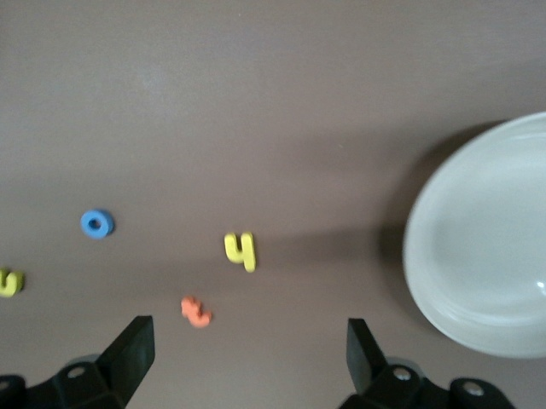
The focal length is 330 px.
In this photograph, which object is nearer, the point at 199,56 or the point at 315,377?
the point at 199,56

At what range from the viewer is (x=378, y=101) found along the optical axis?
0.819 feet

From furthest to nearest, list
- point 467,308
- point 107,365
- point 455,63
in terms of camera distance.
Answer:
point 467,308 → point 455,63 → point 107,365

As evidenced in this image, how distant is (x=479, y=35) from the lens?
23.3cm

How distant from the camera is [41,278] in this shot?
313 mm

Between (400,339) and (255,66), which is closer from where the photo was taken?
(255,66)

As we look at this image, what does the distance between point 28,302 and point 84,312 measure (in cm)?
5.6

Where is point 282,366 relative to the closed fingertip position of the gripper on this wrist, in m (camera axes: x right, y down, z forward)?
(0.018, 0.099, 0.159)

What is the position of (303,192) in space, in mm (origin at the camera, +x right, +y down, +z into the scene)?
(23, -11, 273)

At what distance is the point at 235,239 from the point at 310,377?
16.1 centimetres

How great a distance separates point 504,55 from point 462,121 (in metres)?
0.051

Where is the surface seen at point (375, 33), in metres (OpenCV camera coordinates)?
(0.073, -0.125, 0.237)

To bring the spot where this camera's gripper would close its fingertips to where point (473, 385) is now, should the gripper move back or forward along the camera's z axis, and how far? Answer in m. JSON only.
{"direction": "back", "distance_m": 0.068}

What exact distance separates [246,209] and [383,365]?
0.612 ft

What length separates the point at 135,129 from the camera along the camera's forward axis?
268mm

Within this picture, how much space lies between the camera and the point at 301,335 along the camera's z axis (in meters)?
0.312

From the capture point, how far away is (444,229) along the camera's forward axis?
10.43 inches

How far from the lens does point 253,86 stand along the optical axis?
0.830ft

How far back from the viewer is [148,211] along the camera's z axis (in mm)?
287

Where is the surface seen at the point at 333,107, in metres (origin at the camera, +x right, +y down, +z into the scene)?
(0.045, -0.075, 0.253)

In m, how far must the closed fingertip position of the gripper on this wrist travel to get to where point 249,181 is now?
0.137

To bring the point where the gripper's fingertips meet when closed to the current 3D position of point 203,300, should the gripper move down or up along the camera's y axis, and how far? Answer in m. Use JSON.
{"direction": "down", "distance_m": 0.029}

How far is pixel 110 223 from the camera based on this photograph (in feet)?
0.947

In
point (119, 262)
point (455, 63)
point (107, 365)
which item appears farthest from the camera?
point (119, 262)

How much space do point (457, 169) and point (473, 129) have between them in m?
0.036

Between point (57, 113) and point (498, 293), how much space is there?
400 mm

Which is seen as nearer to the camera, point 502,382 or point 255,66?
point 255,66
